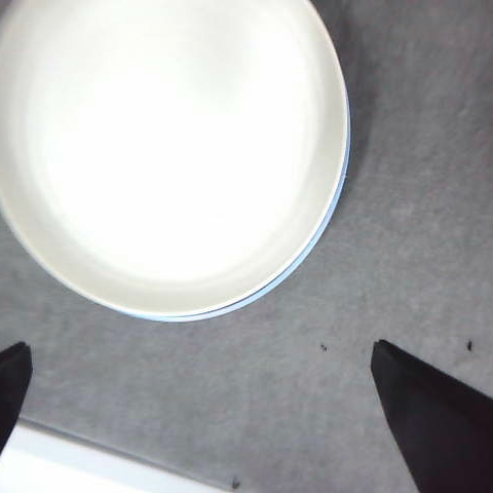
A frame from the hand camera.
The gripper's remaining advance to be level with the white plate at [162, 153] is 6.9in.
To aim the arm at the white plate at [162, 153], jog it 0.9in left and 0.9in up.
